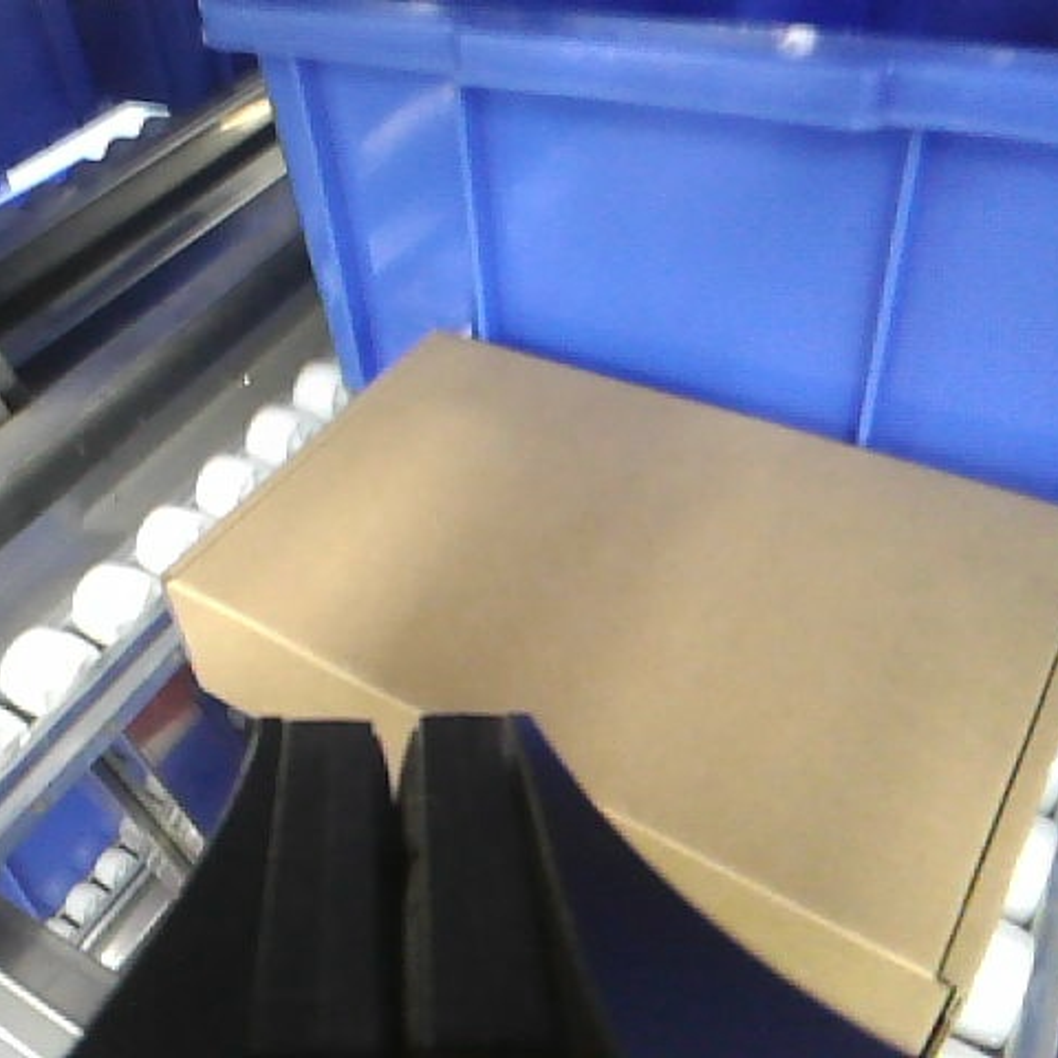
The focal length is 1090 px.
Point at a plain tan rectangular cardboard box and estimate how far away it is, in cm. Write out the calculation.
Location: (783, 640)
Edge pixels: (322, 436), (1034, 805)
Apparent size = sqrt((1034 - 322)^2 + (805 - 436)^2) = 802 px
True size ≈ 21.6 cm
Depth = focal length * true size / apparent size = 1090 * 21.6 / 802 = 29.4 cm
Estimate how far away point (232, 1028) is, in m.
0.069
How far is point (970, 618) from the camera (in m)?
0.273
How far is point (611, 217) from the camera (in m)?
0.344
